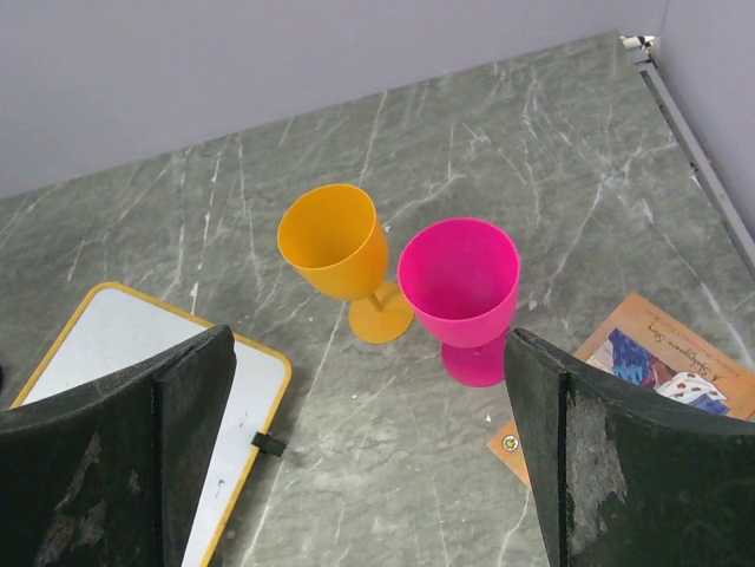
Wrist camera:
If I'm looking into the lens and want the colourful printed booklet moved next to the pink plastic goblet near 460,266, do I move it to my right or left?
right
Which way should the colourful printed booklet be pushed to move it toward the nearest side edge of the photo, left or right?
right
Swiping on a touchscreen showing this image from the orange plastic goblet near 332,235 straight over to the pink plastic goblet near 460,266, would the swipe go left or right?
right
